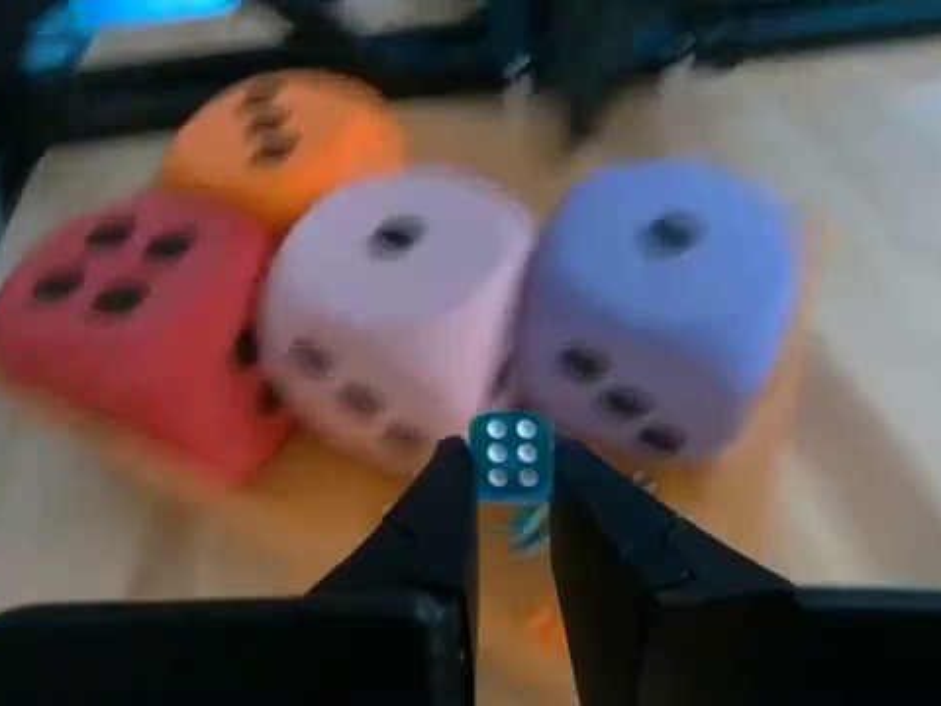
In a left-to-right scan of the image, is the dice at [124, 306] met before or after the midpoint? before
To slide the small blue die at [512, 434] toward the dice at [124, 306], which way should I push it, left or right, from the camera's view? left
